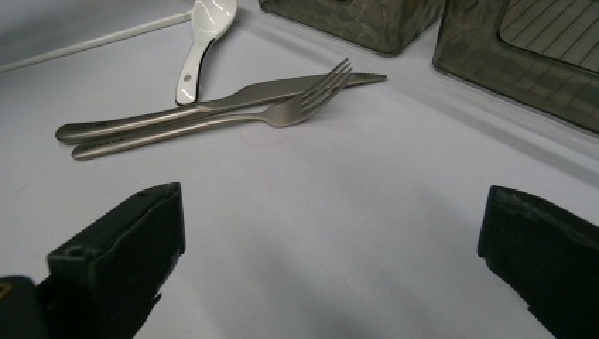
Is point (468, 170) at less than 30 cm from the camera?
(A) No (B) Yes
B
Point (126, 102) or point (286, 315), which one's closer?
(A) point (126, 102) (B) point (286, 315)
B
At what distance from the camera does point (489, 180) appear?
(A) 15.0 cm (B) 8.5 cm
A
